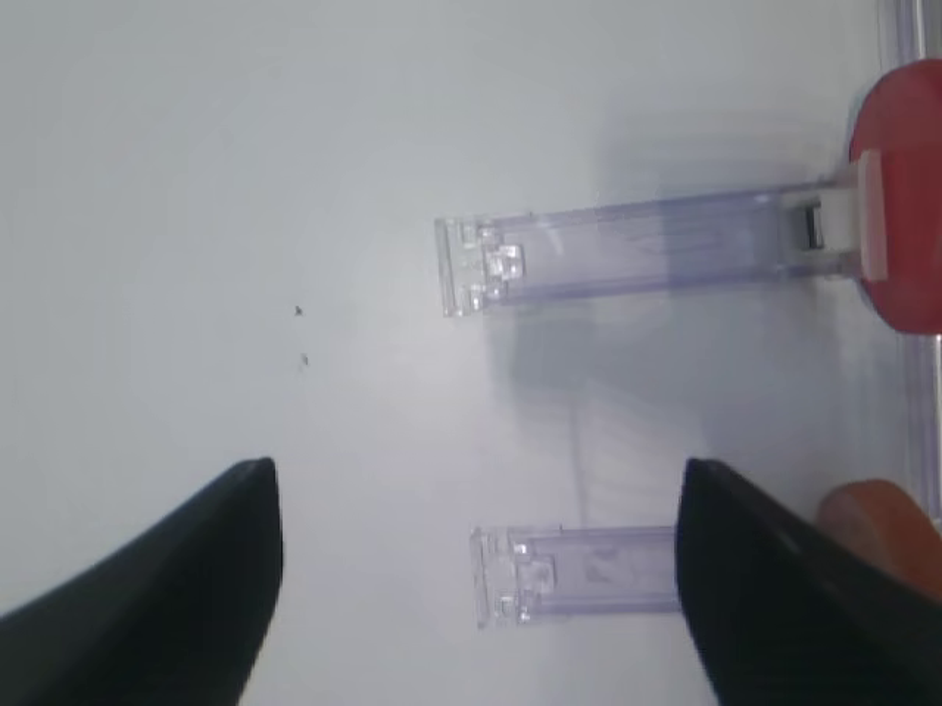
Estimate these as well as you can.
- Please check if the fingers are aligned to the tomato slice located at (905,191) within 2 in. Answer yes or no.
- No
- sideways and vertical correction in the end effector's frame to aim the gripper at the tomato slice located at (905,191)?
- The gripper should go 0.124 m right and 0.028 m up.
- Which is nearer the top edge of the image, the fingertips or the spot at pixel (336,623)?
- The fingertips are nearer the top of the image than the spot at pixel (336,623).
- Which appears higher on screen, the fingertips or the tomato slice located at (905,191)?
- In the picture, the tomato slice located at (905,191) appears higher than the fingertips.
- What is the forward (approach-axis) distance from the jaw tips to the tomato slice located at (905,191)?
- Estimated 0.104 m.
